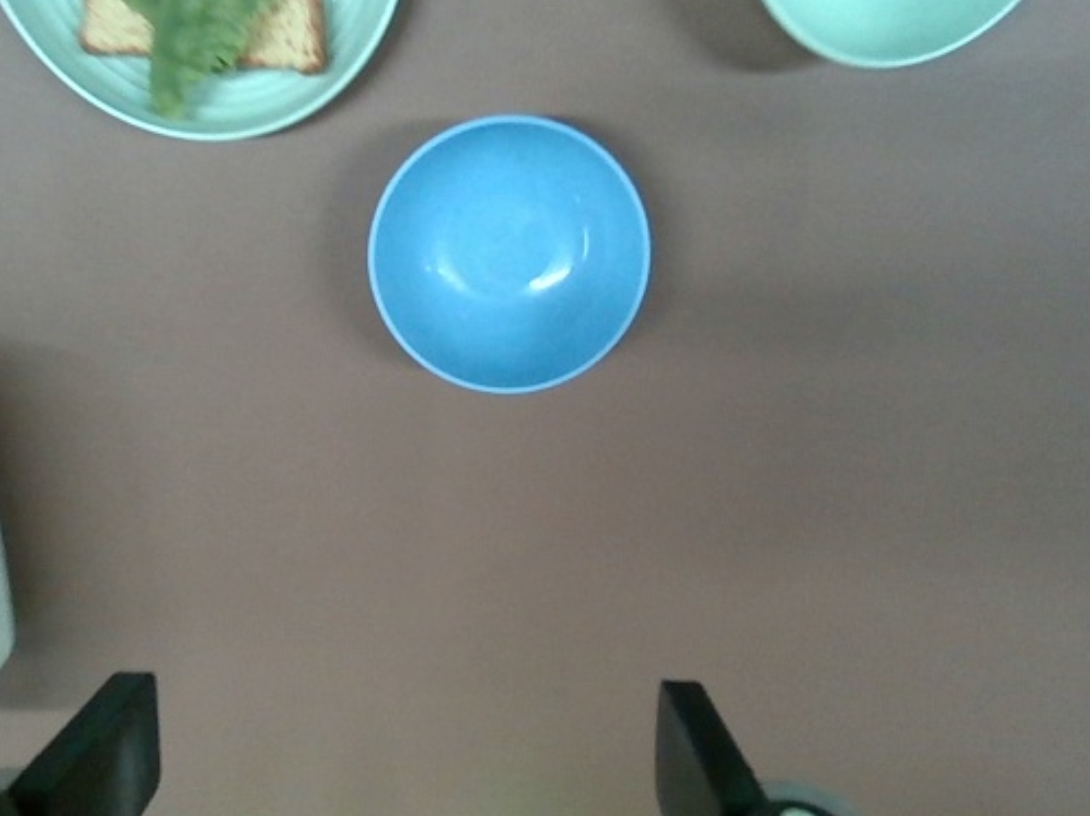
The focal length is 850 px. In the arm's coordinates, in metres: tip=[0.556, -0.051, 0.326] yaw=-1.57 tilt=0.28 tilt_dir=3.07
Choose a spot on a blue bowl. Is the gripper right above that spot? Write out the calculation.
Blue bowl: pixel (511, 230)
Where the gripper would land: (452, 317)
Error right in the picture ~ 0.031 m
Error up in the picture ~ 0.043 m
Picture right, in the arm's axes = (cos(yaw), sin(yaw)) = (cos(-1.57), sin(-1.57)) = (0.001, -1.000)
Picture up, in the arm's axes = (-sin(yaw), cos(yaw)) = (1.000, 0.001)
Move = error right * picture right + error up * picture up = 0.031 * (0.001, -1.000) + 0.043 * (1.000, 0.001) = (0.043, -0.031) m
Target = tip + move = (0.556, -0.051) + (0.043, -0.031) = (0.599, -0.082) m
Length of the move = sqrt(0.043**2 + (-0.031)**2) = 0.053 m
Lined up (within 0.02 m)? 0.053 >= 0.02, so no
